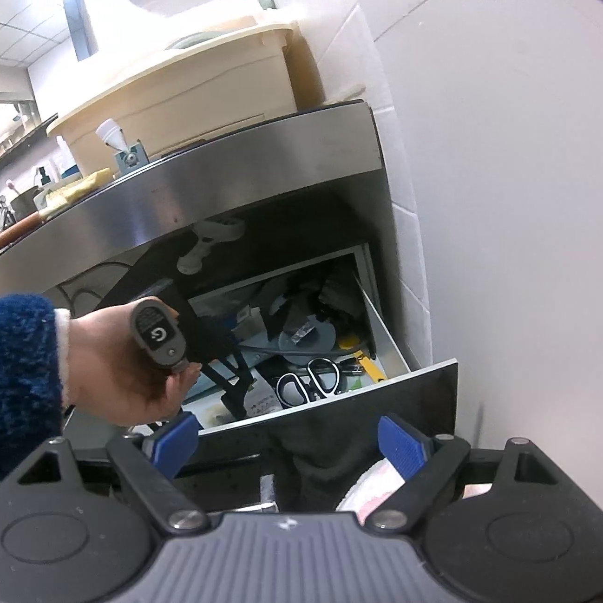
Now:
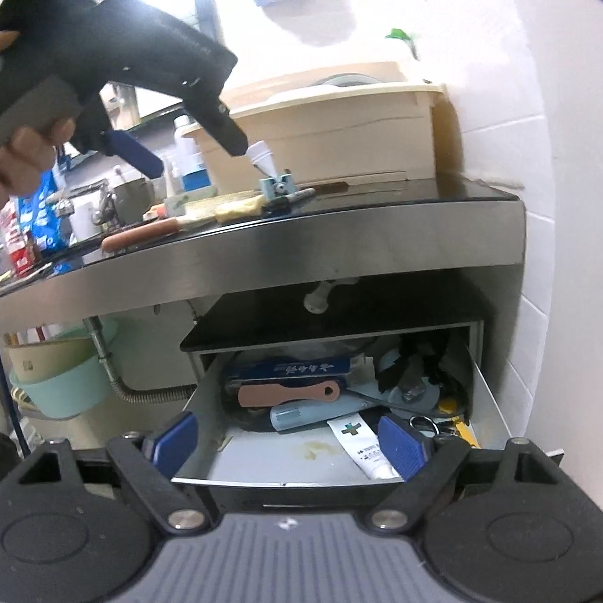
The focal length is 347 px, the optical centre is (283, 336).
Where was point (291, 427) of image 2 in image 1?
[191, 395]
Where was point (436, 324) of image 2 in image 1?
[313, 258]
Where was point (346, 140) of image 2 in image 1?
[198, 98]
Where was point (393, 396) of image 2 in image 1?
[282, 341]
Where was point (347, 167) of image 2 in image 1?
[203, 125]
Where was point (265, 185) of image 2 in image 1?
[116, 160]
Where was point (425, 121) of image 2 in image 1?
[278, 60]
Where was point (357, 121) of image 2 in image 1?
[206, 77]
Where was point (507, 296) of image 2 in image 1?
[384, 211]
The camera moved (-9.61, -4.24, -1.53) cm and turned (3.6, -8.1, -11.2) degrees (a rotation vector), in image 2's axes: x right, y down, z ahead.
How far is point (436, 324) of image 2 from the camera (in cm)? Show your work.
Same point in image 1: (313, 258)
Lens distortion: too large to triangulate
Depth by eye ≈ 45.1 cm
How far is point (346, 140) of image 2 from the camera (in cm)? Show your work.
Same point in image 1: (198, 98)
Lens distortion: too large to triangulate
Depth by eye ≈ 47.5 cm
